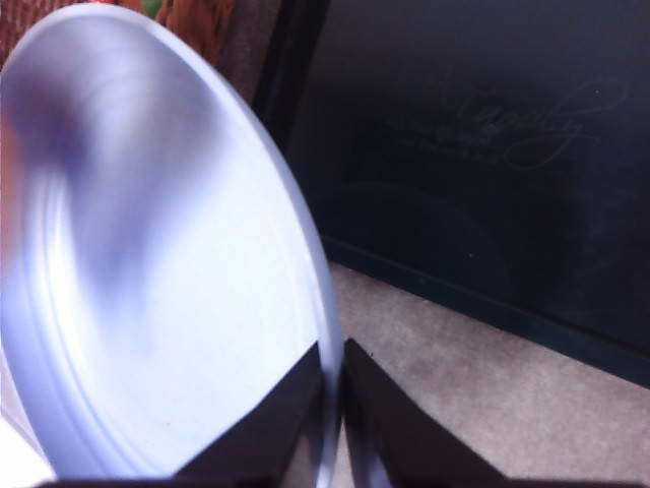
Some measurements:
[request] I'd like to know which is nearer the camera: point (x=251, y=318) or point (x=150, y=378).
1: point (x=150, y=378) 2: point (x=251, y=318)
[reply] 2
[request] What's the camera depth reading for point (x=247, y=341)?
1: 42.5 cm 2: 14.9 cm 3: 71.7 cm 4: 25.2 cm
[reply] 2
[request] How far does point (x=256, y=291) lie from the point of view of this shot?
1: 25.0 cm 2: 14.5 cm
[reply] 2
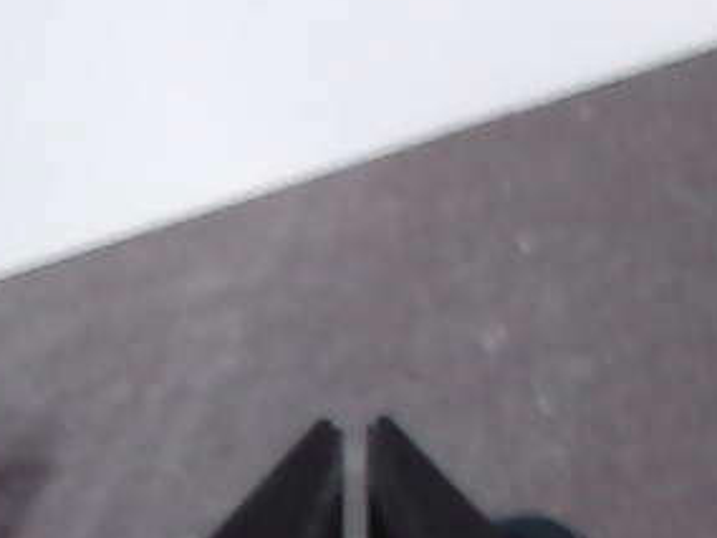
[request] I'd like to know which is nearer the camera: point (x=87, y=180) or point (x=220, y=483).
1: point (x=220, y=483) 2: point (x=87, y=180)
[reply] 1
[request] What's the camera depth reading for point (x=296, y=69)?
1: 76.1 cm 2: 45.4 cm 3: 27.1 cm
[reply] 1
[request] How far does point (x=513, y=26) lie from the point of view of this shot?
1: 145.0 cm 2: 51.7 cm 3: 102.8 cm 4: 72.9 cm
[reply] 4
